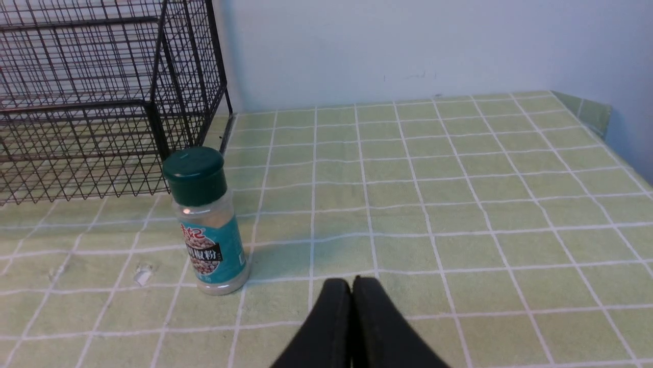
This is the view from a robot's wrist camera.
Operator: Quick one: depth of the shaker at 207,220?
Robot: About 0.296 m
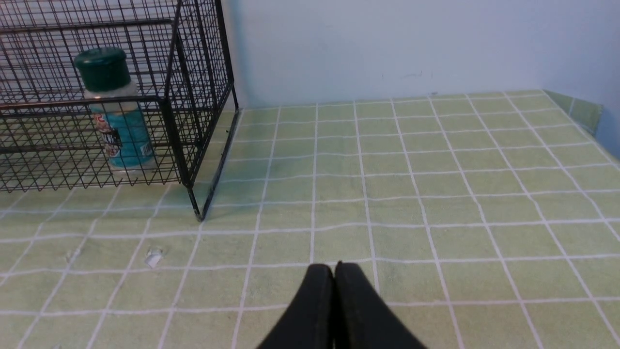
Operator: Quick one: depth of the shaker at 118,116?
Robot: About 0.343 m
